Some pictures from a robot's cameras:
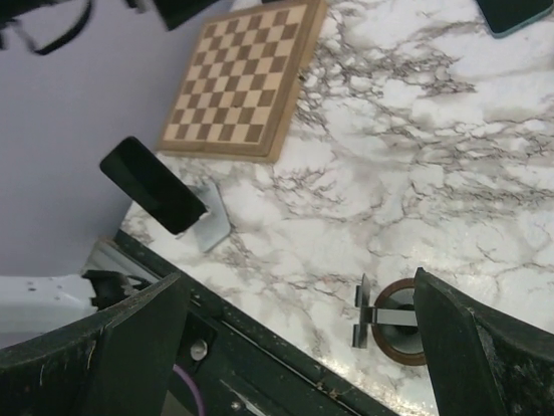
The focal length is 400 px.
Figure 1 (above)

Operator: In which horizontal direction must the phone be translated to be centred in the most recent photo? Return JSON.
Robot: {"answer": "right"}
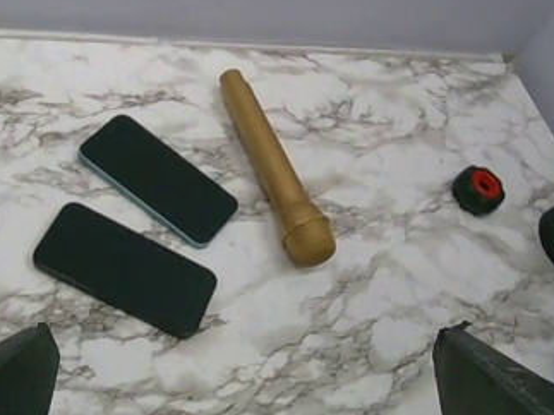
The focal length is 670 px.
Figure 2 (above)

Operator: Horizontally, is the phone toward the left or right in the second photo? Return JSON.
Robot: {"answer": "left"}
